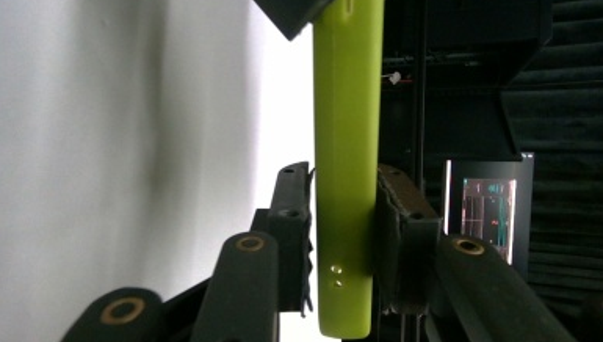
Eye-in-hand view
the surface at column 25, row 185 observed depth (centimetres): 9.1
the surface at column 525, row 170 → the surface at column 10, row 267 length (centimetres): 148.9
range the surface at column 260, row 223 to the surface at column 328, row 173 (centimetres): 2.2
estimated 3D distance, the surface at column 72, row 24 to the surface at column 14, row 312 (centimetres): 8.2
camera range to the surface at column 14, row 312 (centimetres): 9.0
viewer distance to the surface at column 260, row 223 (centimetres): 8.7
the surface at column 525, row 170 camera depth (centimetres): 126.2
